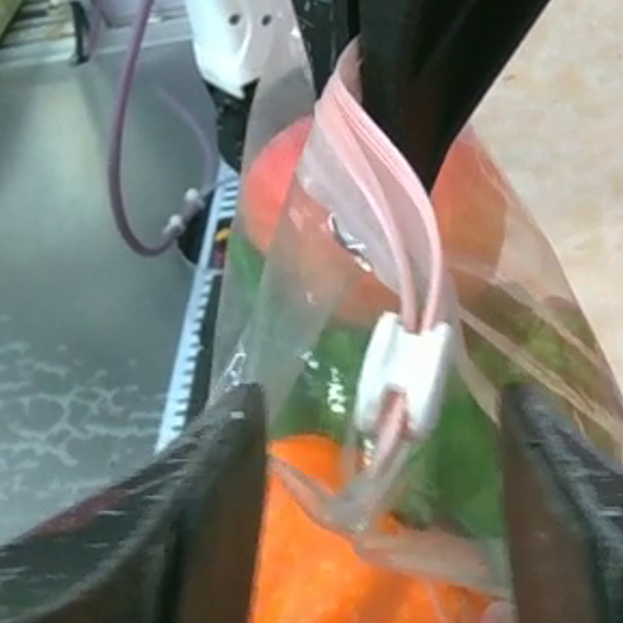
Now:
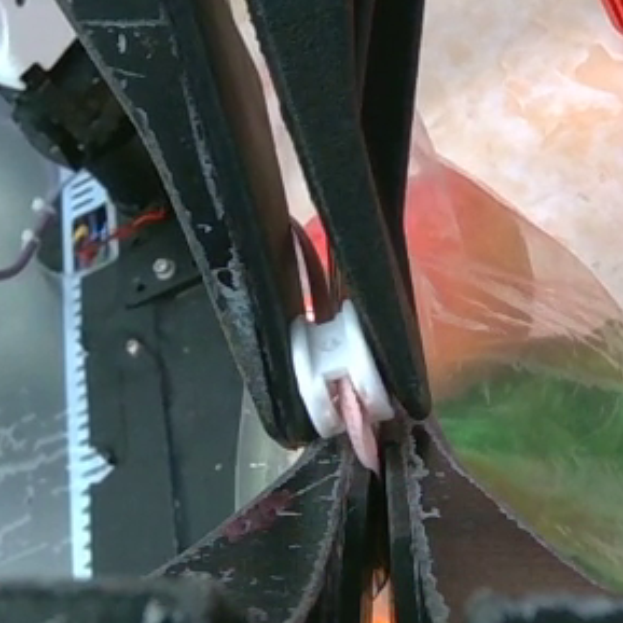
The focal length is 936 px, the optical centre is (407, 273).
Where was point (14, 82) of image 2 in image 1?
[233, 90]
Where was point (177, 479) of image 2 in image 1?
hidden
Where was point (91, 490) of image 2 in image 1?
hidden
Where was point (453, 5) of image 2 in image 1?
out of view
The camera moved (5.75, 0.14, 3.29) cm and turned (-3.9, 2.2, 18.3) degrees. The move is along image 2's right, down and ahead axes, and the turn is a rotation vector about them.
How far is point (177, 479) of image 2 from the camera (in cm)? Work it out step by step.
Same point in image 1: hidden, so can't triangulate
Depth by eye ≈ 51.3 cm
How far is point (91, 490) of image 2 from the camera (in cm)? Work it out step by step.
Same point in image 1: hidden, so can't triangulate
Depth by eye ≈ 53.1 cm
